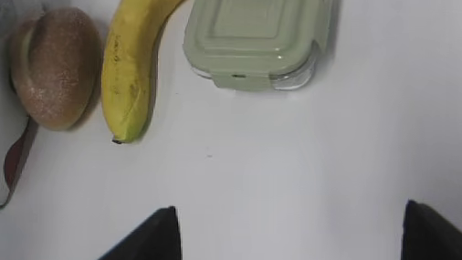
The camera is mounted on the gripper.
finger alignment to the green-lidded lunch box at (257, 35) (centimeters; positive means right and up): (-2.0, +1.1)
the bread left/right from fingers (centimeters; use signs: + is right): -18.4
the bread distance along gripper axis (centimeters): 26.9
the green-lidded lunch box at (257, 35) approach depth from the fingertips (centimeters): 22.9
